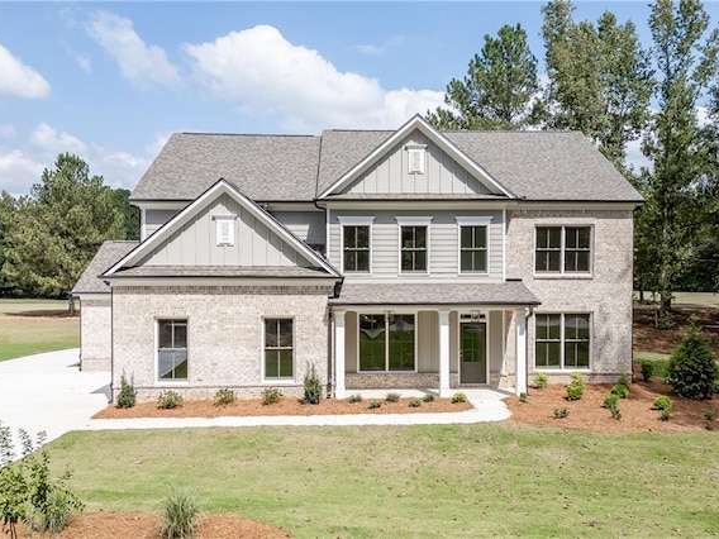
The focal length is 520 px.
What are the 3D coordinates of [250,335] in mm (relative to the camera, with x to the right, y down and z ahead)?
(-3640, 2208, 17295)

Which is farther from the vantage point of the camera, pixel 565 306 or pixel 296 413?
pixel 565 306

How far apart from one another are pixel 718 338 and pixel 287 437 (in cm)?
3101

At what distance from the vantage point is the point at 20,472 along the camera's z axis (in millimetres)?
7472

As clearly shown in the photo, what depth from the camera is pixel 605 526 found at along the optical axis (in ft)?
28.8

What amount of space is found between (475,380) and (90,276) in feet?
57.8

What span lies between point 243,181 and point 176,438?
11095mm

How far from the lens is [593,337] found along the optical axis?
2011 cm

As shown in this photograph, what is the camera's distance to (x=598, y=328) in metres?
20.1

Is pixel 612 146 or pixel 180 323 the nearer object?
pixel 180 323

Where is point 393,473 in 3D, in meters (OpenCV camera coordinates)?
(0.72, 4.38, 11.17)

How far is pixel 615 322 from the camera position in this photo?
20190mm

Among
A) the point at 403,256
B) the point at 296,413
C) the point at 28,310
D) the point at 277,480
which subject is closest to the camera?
the point at 277,480

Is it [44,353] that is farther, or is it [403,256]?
[44,353]

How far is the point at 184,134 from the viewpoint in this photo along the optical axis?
79.9ft

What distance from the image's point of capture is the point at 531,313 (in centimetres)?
1974

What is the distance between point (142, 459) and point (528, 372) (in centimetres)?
1406

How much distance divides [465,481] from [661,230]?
98.1 feet

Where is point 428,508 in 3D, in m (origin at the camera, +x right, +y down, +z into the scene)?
(1.25, 4.32, 9.44)

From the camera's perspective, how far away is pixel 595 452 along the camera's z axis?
12.7 meters

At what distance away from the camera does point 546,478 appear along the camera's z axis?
433 inches

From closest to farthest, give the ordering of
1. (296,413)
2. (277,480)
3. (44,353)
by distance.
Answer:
(277,480), (296,413), (44,353)

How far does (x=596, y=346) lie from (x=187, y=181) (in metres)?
17.5
